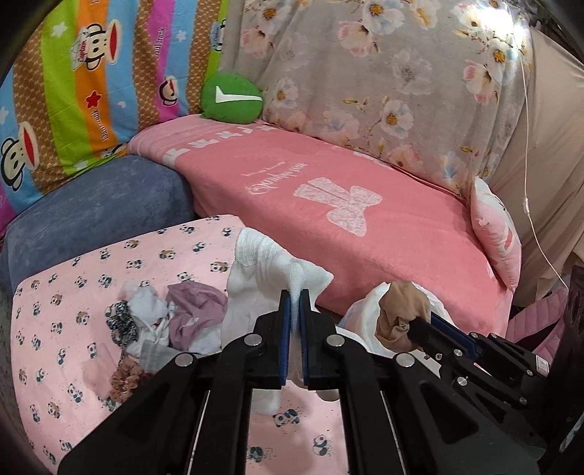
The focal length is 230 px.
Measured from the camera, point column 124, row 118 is 61 cm away.
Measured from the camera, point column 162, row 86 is 68 cm away.
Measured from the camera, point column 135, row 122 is 67 cm away.
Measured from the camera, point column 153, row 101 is 69 cm away.
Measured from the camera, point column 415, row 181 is 90 cm away.
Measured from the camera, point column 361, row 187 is 71 cm away.
